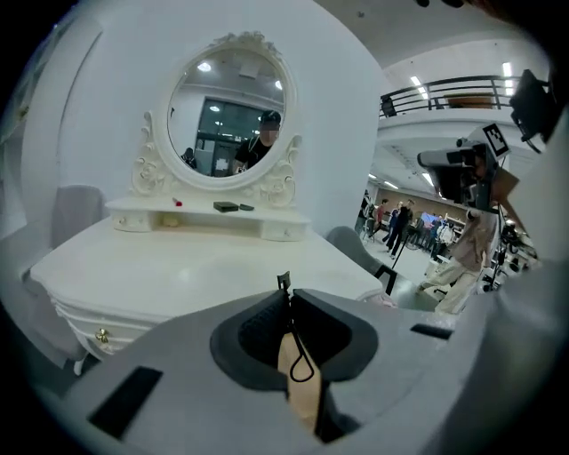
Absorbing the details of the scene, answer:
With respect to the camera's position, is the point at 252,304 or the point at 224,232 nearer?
the point at 252,304

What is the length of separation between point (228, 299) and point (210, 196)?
377 mm

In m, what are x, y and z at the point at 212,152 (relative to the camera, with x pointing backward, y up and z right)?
(-0.433, 0.274, -0.281)

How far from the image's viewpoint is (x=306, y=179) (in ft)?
1.961

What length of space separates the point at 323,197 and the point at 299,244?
30.6cm

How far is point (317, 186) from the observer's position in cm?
63.3

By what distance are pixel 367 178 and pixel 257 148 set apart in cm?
68.3

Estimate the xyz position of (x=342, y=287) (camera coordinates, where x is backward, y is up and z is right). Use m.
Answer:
(-0.306, -0.159, 0.142)

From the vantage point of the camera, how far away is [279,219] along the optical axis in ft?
1.505

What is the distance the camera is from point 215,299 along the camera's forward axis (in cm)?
20.6

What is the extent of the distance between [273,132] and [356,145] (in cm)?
48.5

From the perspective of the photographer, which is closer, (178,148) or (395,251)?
(178,148)

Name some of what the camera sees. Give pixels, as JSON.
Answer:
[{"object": "thin black cord", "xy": [301, 365]}]

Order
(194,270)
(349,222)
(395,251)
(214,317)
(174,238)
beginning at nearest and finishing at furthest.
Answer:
(214,317)
(194,270)
(174,238)
(349,222)
(395,251)

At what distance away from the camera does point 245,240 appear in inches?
17.38

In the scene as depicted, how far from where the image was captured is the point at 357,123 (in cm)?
59.0

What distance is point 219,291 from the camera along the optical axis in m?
0.225

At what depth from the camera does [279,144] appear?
0.471 meters
